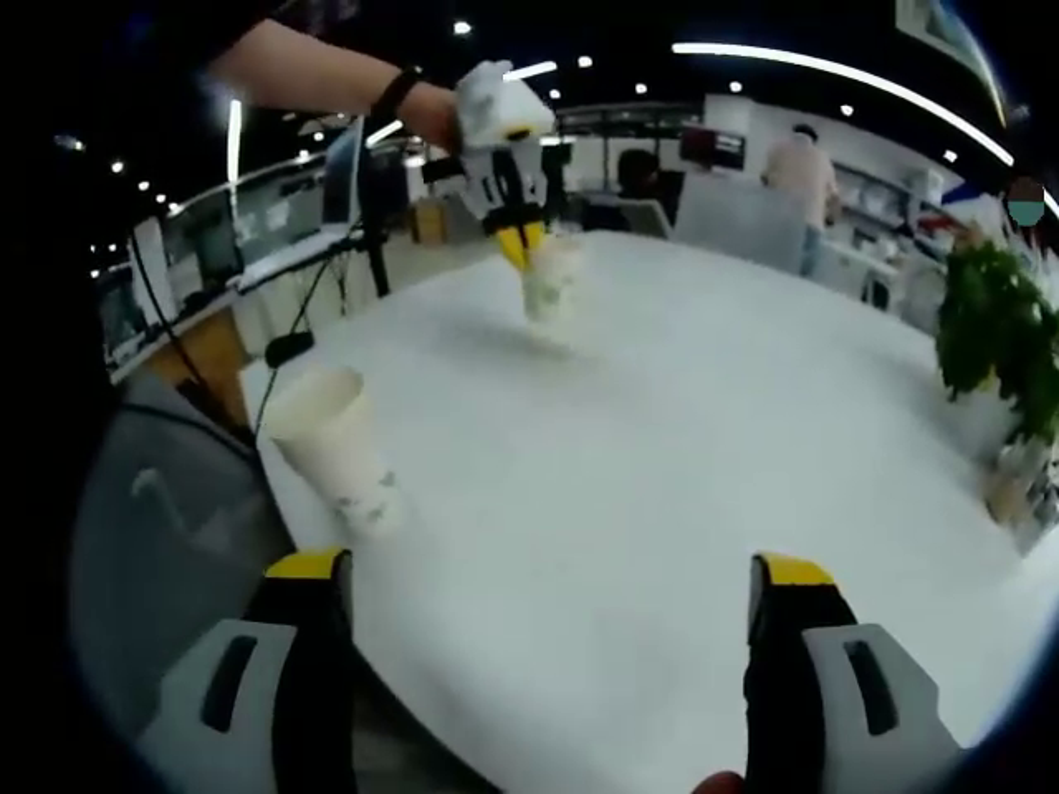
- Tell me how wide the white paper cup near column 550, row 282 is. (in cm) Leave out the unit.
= 5.4
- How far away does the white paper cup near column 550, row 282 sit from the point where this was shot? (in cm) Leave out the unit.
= 31.8
